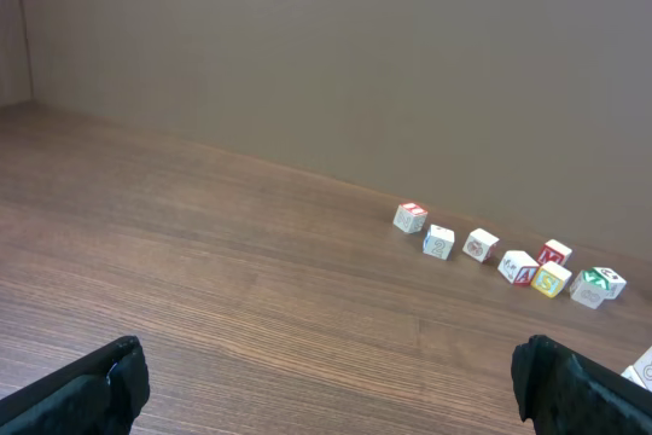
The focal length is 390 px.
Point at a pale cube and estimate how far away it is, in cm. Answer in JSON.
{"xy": [438, 241], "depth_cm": 49.1}
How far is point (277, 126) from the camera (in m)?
0.616
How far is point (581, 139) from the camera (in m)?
0.566
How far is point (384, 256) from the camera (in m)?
0.472
